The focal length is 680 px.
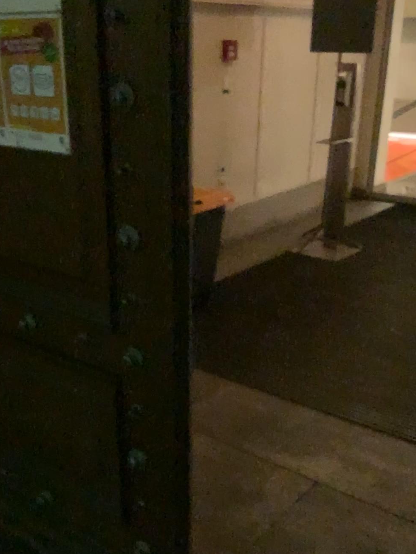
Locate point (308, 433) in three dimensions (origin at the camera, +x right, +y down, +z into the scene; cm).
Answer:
(41, 64, 278)

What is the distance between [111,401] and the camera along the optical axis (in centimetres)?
177

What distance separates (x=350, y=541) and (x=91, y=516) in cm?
83

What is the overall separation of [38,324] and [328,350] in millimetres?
2042

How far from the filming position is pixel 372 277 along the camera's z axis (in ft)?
15.5

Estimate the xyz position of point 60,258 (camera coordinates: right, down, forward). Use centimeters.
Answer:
(-38, -5, 174)

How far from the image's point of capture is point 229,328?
3828 millimetres

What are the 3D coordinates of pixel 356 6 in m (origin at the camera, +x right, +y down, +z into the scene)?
(1.05, -1.91, 5.03)

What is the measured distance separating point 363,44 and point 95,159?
3976 millimetres

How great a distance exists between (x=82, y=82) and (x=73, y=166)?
192 mm

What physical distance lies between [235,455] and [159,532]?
0.87 m

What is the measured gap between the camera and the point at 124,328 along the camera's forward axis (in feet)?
5.45

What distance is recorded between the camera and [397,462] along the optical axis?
2.60 meters

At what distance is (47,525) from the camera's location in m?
2.05

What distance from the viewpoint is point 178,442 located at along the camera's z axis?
162 cm

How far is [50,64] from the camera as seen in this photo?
1578 mm

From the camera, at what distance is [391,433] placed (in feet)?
9.17
